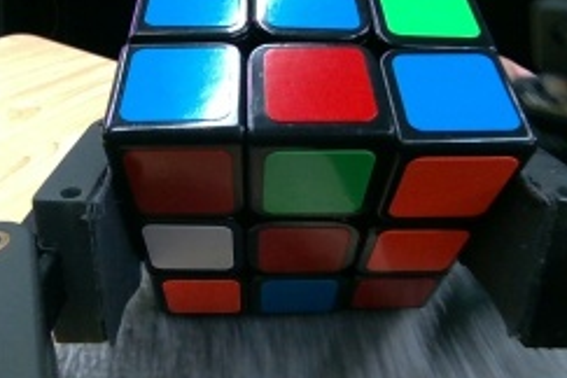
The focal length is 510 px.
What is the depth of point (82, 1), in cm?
142.4
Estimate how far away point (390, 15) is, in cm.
8.7
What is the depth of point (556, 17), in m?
0.178
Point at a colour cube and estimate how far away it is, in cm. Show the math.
Location: (320, 141)
Edges: (106, 117), (523, 117)
Span in the image = 523 - 106 = 417 px
Physical span ≈ 6.3 cm
Distance from the camera = focal length · physical span / span in the image = 510 · 6.3 / 417 = 7.7 cm
